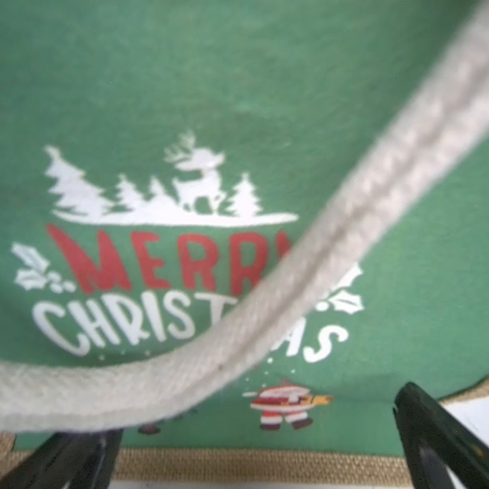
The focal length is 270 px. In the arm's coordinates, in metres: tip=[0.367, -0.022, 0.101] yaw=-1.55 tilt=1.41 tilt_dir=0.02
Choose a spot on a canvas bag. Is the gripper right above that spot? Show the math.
Canvas bag: at (166, 106)
Going straight down, the gripper lands at: (261, 478)
Gap right in the image ≈ -0.016 m
Gap up in the image ≈ 0.006 m
Image right, in the arm's axes = (cos(yaw), sin(yaw)) = (cos(-1.55), sin(-1.55)) = (0.021, -1.000)
Image up, in the arm's axes = (-sin(yaw), cos(yaw)) = (1.000, 0.021)
Move = gap right · image right + gap up · image up = -0.016 · (0.021, -1.000) + 0.006 · (1.000, 0.021) = (0.006, 0.016) m
Target = tip + move = (0.367, -0.022) + (0.006, 0.016) = (0.373, -0.006) m
Length of the move = √(0.006² + 0.016²) = 0.017 m
Lined up (within 0.02 m)? 0.017 < 0.02, so yes
